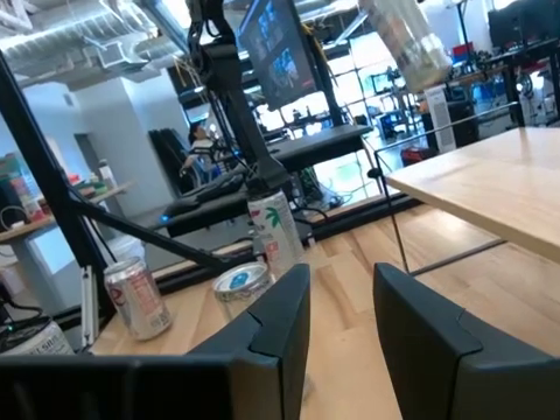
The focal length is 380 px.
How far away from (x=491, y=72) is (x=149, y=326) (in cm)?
416.9

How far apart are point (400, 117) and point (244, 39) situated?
3604mm

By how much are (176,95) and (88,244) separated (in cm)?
462.0

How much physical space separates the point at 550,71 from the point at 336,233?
4.222m

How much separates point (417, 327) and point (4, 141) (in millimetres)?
4897

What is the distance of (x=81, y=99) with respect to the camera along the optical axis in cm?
485.9

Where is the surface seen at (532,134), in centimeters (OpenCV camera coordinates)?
(29.6, -8.8, 41.9)

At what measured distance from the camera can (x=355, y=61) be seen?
4.744 m

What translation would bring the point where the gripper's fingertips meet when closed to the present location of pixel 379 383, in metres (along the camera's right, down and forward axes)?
(0.075, 0.144, 0.240)

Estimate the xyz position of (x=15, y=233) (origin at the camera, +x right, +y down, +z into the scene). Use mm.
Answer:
(-1379, 126, 2089)

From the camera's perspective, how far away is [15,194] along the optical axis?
7.182 feet

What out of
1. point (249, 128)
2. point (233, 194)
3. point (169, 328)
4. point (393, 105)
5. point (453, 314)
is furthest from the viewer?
point (393, 105)

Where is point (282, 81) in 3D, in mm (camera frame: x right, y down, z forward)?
(13, -453, 1340)

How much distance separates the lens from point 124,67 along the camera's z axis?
15.642ft

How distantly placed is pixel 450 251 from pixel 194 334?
39.8 cm

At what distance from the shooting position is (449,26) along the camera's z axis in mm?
4397

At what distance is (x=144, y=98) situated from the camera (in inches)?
194.35

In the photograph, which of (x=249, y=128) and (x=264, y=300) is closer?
(x=264, y=300)

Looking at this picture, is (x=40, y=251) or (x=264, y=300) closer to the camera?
(x=264, y=300)

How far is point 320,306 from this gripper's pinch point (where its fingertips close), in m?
0.428

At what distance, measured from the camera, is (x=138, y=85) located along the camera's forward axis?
16.124ft

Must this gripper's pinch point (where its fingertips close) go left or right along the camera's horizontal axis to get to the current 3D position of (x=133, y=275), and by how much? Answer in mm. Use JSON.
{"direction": "left", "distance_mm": 233}

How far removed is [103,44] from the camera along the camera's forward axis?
444.3 cm

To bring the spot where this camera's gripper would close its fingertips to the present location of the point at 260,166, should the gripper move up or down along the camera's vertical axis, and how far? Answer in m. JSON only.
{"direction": "up", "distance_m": 0.099}

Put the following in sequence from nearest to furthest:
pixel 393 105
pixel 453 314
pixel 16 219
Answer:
pixel 453 314, pixel 16 219, pixel 393 105

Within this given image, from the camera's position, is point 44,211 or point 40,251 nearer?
point 44,211

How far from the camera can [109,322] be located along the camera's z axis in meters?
0.744
